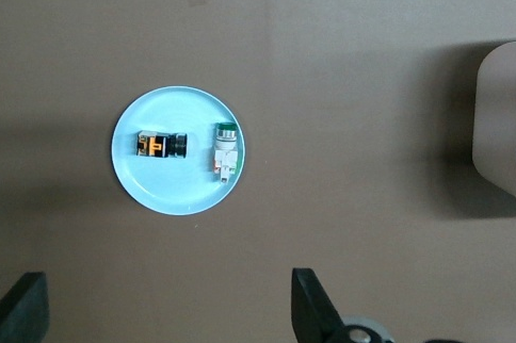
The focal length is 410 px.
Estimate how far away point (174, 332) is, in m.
0.645
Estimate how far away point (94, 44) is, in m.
0.570
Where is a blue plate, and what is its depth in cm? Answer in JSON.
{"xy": [177, 186], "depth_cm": 60.3}
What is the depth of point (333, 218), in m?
0.609
